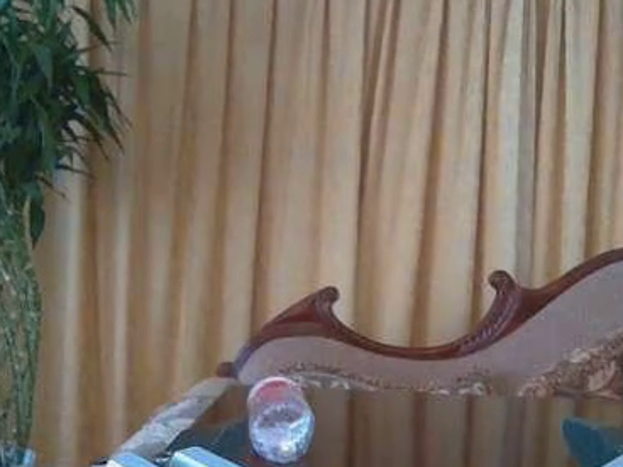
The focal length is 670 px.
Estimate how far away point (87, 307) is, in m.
2.639
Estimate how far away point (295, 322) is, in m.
2.147
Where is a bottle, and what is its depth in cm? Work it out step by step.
Position in the image: (278, 412)
Edges: (248, 419), (314, 419)
Apparent size = 314 - 248 = 66 px
Real size ≈ 6.4 cm
Depth = focal length × real size / apparent size = 670 × 6.4 / 66 = 65.0 cm
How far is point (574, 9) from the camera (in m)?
2.714
